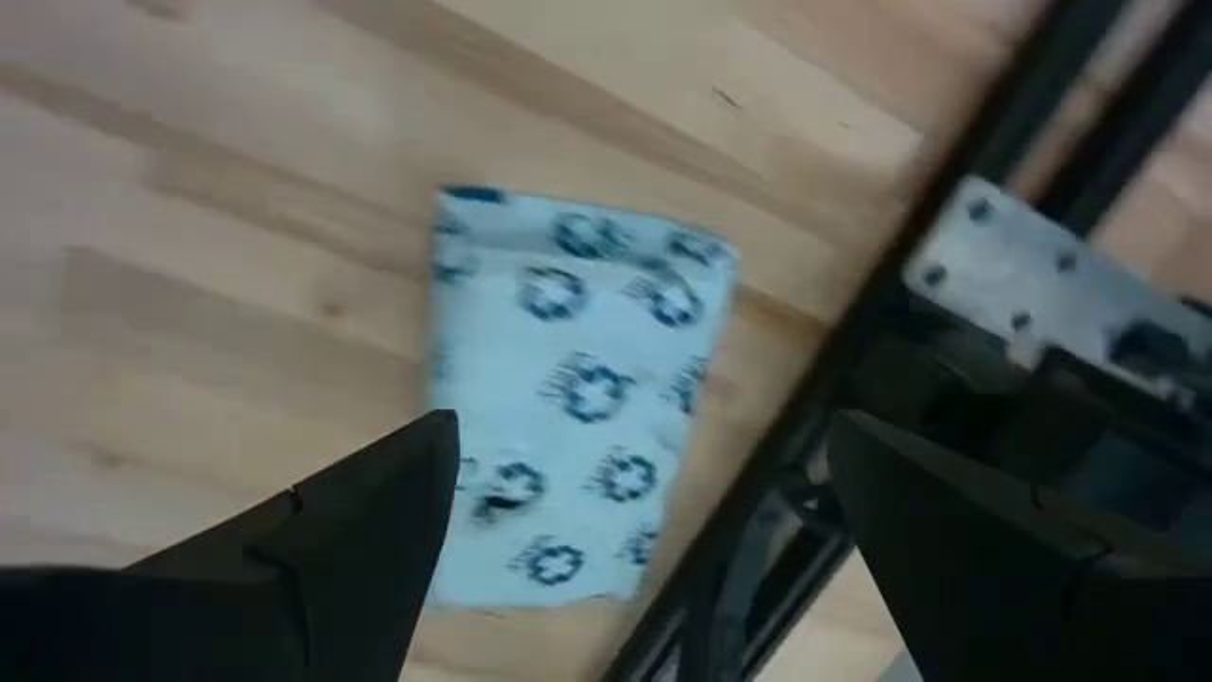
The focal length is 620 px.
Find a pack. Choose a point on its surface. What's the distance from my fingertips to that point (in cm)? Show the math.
Where the fingertips would meet: pixel (662, 447), depth ≈ 10.9 cm
Pack: pixel (567, 417), depth ≈ 23.6 cm
Ahead = object depth − fingertip depth = 23.6 − 10.9 = 12.7 cm
Right of the fingertips ≈ -2.4 cm
Down from the fingertips ≈ 1.0 cm
Straight-line distance = √(ahead² + right² + down²) = √(12.7² + (-2.4)² + 1.0²) = 13.0 cm
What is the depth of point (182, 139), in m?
0.21
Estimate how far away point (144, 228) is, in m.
0.23
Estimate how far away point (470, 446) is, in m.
0.23
